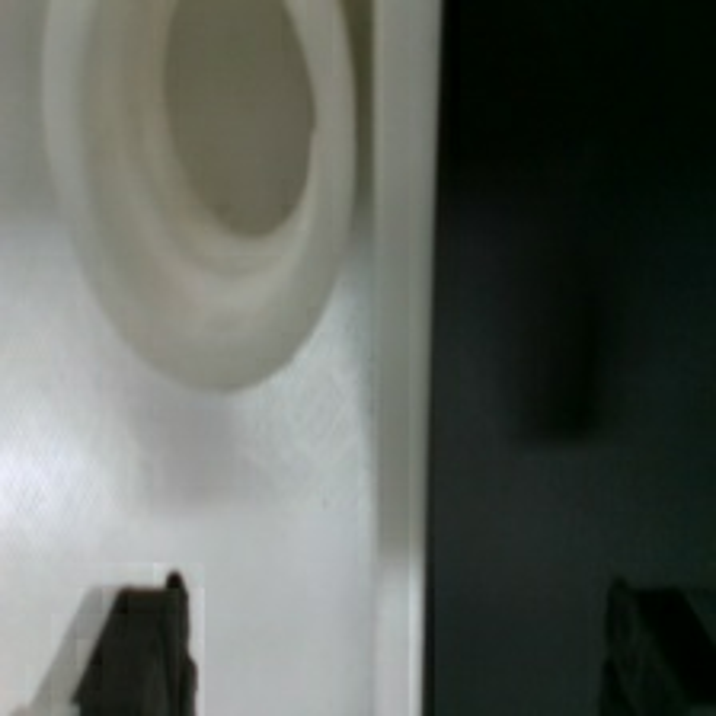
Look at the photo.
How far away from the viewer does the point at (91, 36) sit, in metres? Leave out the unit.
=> 0.079
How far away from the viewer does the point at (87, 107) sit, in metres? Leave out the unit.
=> 0.081
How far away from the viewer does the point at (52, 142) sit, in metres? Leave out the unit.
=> 0.080
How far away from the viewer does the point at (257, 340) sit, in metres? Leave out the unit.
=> 0.089
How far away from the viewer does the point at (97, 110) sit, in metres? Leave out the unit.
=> 0.082
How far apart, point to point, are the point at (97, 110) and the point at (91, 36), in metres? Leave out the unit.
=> 0.006
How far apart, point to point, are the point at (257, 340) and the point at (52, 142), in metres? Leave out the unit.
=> 0.036
